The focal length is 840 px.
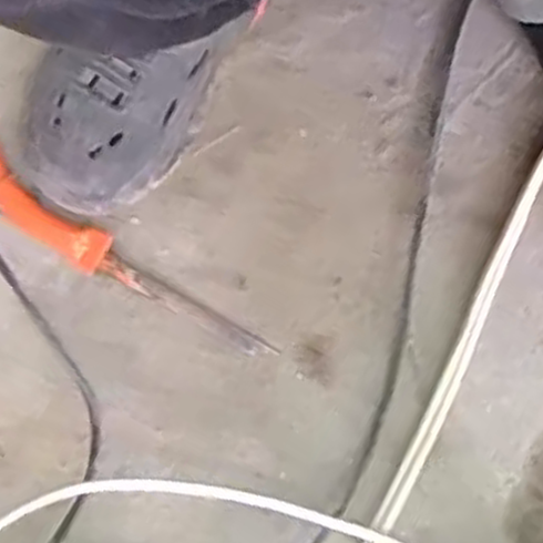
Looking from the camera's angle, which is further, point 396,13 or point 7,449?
point 396,13

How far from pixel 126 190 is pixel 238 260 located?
0.091 m

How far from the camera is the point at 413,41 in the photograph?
621 millimetres

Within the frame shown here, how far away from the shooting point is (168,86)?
556 mm

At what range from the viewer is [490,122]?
0.612 metres

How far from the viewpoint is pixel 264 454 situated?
0.559 m

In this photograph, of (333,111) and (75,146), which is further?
(333,111)

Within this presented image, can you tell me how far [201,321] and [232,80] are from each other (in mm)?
179

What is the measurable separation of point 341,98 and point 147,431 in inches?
10.66

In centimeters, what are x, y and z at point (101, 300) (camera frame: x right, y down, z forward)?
(-11.7, 1.9, 58.2)

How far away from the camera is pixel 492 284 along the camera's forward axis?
58.3cm

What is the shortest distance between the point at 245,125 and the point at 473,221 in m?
0.174

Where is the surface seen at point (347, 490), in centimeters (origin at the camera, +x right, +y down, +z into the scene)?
(4.6, 13.4, 55.2)

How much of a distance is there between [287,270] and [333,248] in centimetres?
3.5

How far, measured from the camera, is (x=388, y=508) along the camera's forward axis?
21.59 inches

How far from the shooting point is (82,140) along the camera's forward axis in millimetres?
554

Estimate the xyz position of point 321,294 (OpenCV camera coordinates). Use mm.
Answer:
(34, 14, 584)

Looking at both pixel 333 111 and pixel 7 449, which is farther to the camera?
pixel 333 111

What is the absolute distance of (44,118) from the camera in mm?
561

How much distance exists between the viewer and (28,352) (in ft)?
1.846

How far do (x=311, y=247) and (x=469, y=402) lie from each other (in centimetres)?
14.2
